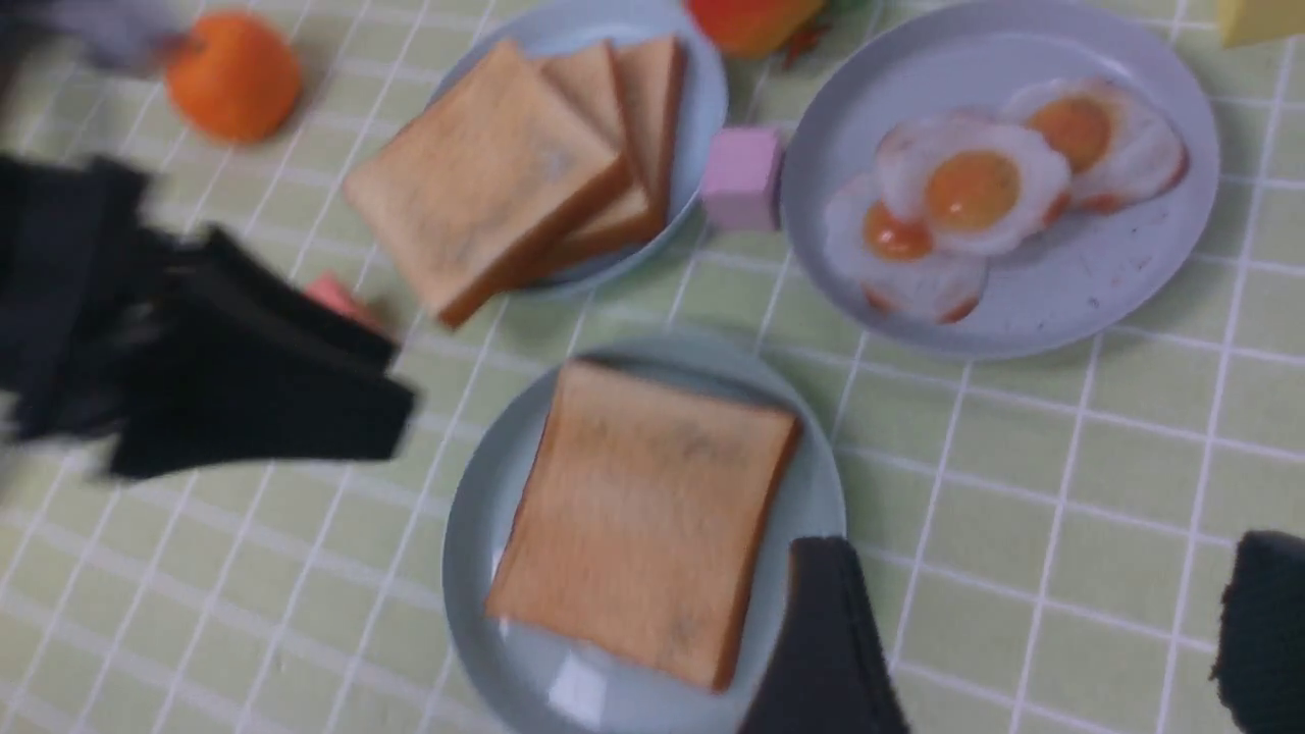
To get the orange seen at (232, 69) sliding away from the orange-yolked fried egg seen at (1116, 141), which side of it do I hit, left or right, camera view? right
A person facing toward the camera: which side of the orange-yolked fried egg seen at (1116, 141) is the orange seen at (232, 69) on for them, right or left? right
